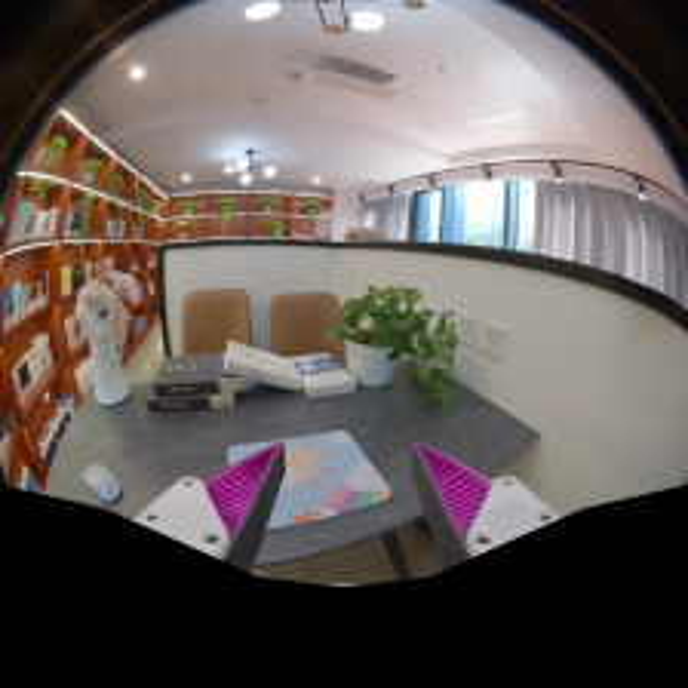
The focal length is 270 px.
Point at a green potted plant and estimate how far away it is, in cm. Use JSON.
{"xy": [382, 327], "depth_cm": 65.8}
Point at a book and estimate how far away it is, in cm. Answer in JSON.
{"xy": [195, 373], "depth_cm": 60.6}
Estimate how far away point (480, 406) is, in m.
0.68
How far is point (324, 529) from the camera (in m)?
0.32
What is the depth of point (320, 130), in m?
1.90
